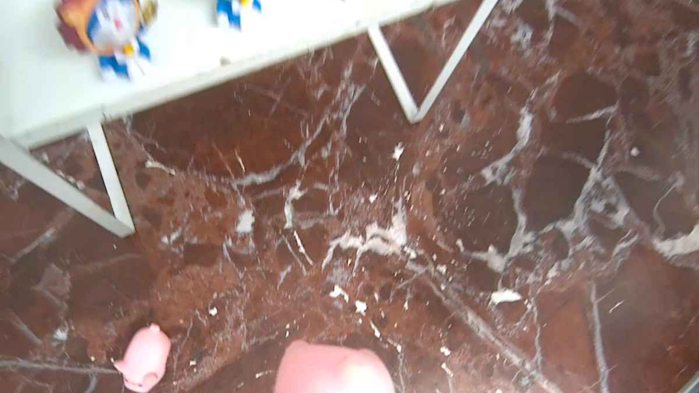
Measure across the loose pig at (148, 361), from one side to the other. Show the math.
Actual size ≈ 3.4 cm
Edges: (128, 346), (165, 374)
Size in pixels = sqrt((165 - 128)^2 + (374 - 346)^2) = 46 px
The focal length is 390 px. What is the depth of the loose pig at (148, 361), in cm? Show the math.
Distance from the camera = focal length * actual size / size in pixels = 390 * 3.4 / 46 = 28.8 cm
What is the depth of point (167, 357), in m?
0.326
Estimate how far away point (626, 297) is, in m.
0.364
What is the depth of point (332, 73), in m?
0.389
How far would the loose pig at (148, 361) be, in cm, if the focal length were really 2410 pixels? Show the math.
Distance from the camera = focal length * actual size / size in pixels = 2410 * 3.4 / 46 = 178.1 cm
